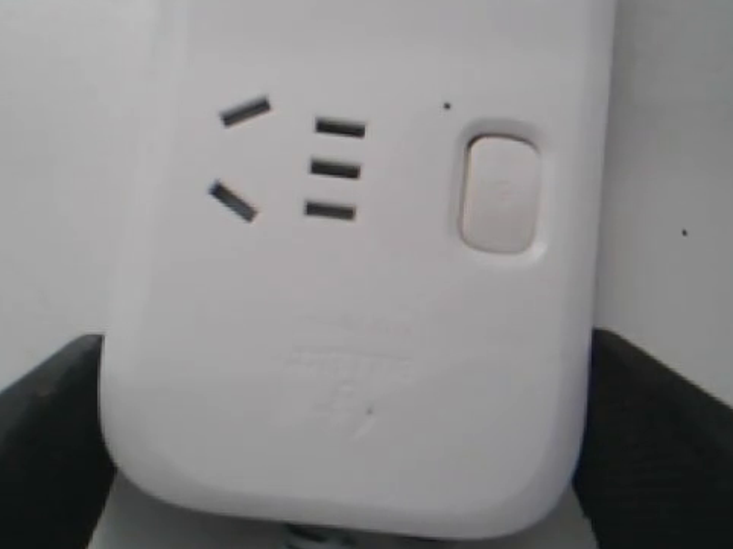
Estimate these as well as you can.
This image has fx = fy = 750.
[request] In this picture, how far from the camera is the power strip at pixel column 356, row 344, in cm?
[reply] 10.5 cm
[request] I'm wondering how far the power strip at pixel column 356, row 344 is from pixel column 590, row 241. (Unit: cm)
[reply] 3.9 cm
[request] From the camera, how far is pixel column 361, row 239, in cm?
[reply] 10.6 cm
